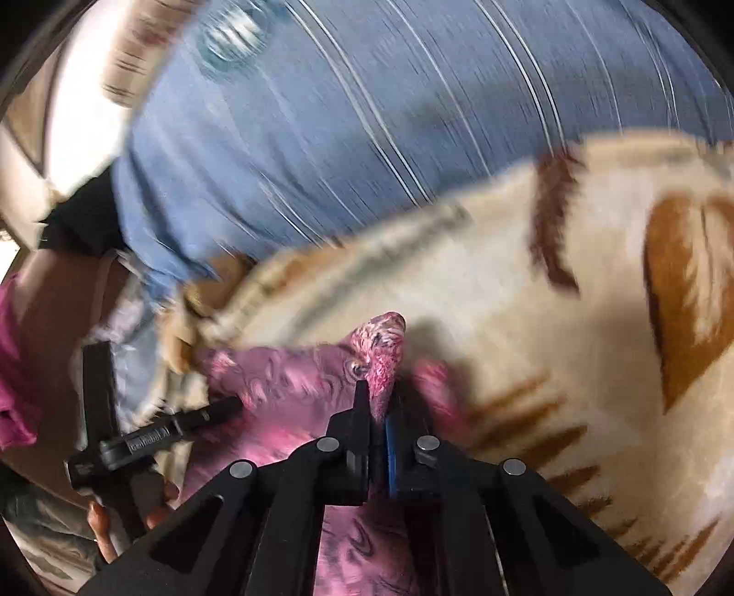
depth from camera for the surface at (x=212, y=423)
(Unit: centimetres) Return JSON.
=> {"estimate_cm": 16.1}
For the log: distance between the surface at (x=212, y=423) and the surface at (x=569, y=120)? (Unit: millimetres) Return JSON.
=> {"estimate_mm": 391}
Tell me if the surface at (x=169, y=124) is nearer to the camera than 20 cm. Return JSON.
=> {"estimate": false}
